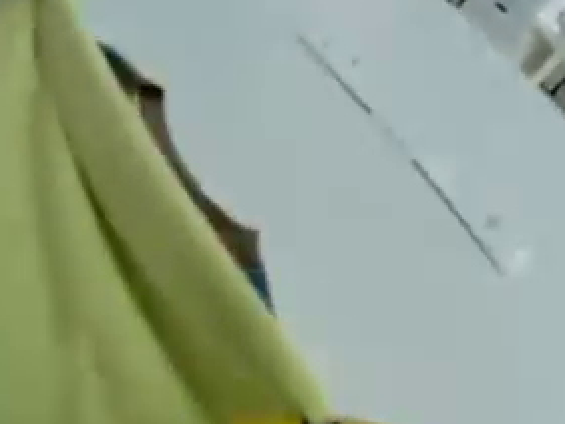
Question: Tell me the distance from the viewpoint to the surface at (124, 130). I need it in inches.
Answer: Roughly 6.7 inches from the viewpoint.

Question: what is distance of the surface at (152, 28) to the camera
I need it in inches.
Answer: About 11.8 inches.

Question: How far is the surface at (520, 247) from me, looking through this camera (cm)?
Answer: It's about 31.9 centimeters away.

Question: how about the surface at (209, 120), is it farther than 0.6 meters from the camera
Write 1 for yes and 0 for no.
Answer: 0

